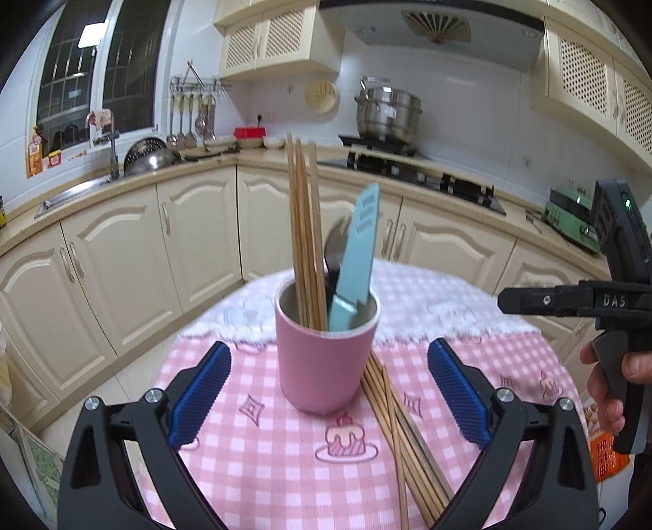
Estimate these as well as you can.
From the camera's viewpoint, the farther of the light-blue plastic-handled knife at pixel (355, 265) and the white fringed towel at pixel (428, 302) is the white fringed towel.
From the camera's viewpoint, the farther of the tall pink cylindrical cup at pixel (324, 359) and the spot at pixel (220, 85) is the spot at pixel (220, 85).
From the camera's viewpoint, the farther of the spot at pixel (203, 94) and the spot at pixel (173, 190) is the spot at pixel (203, 94).
